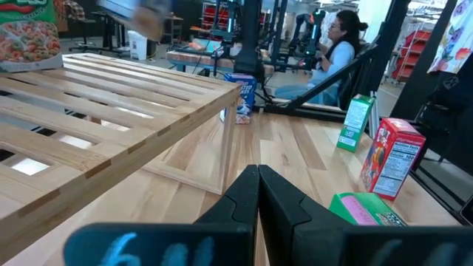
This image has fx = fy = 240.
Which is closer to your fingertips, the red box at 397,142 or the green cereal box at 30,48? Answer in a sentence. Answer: The green cereal box is nearest.
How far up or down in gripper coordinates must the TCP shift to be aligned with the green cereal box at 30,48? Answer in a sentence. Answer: You'd move 5.6 cm up.
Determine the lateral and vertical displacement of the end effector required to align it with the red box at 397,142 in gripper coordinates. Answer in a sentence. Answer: It's 23.4 cm right and 8.0 cm down in the gripper's frame.
